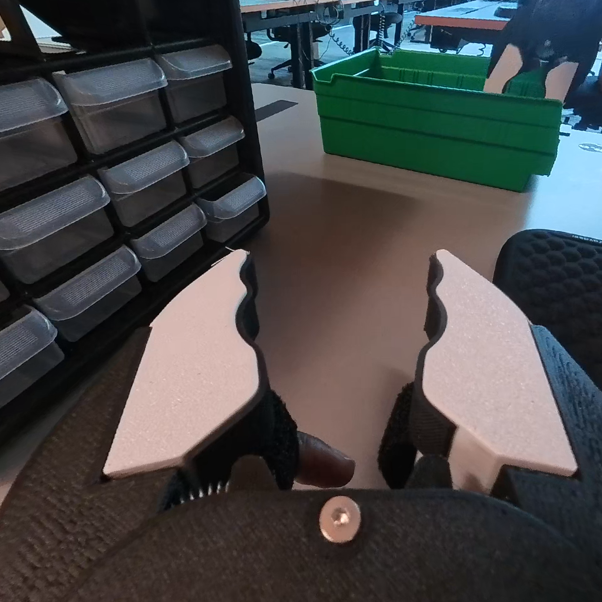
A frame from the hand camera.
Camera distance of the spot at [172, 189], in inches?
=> Around 10.0 inches.
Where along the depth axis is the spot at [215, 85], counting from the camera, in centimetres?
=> Approximately 25.3 centimetres.
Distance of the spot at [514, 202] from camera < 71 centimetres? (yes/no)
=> Yes
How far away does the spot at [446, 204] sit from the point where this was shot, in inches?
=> The spot at [446, 204] sits about 14.2 inches away.
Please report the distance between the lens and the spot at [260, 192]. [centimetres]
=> It's 29.8 centimetres away.
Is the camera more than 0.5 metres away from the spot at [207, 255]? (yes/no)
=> No
